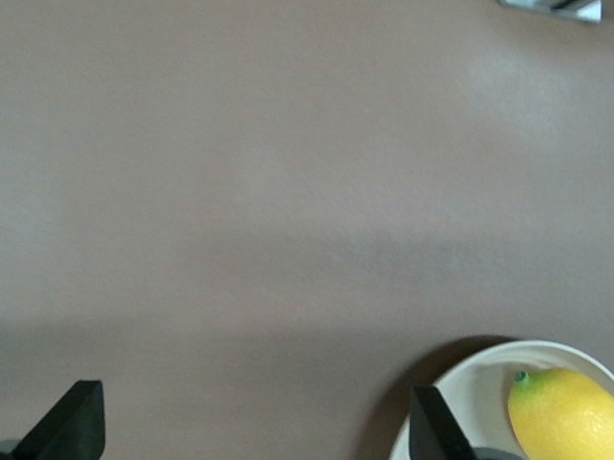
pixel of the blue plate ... Can't see any blue plate.
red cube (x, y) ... Red cube not visible.
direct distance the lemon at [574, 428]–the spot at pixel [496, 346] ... 6 cm.
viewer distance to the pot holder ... Not in view.
